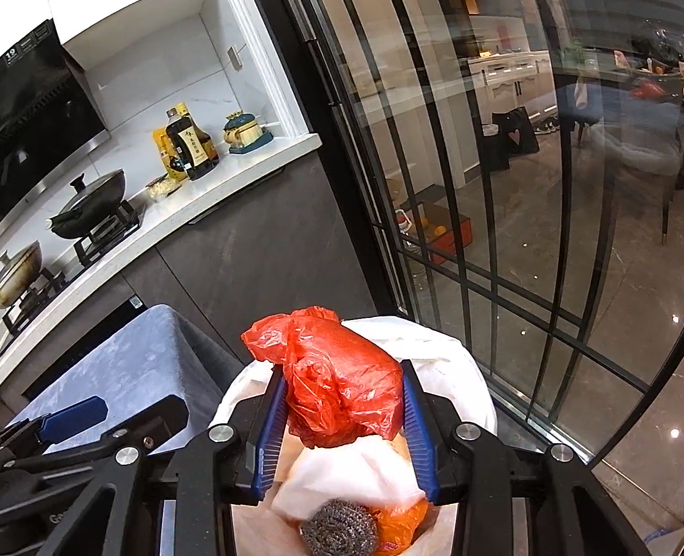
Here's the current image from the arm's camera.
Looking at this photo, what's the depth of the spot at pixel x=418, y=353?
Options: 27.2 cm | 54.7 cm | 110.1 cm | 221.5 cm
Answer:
27.2 cm
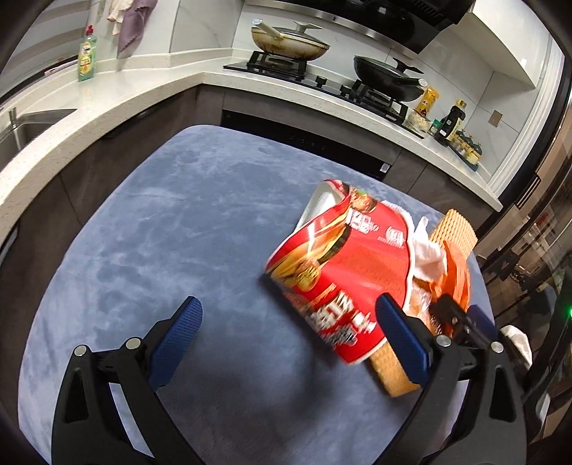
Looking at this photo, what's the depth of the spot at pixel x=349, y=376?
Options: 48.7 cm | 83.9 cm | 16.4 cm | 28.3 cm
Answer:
16.4 cm
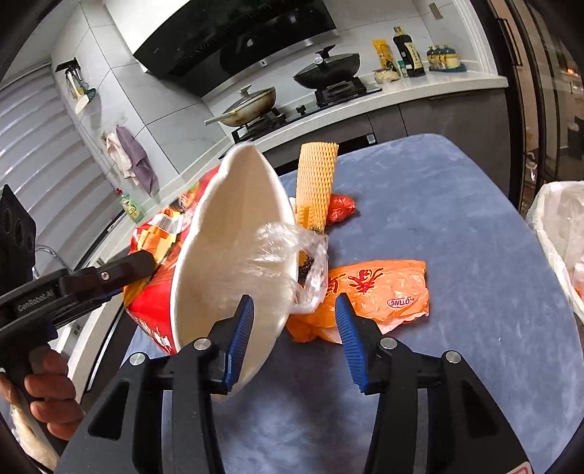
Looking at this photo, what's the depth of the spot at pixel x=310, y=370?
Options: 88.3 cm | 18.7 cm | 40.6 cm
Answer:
18.7 cm
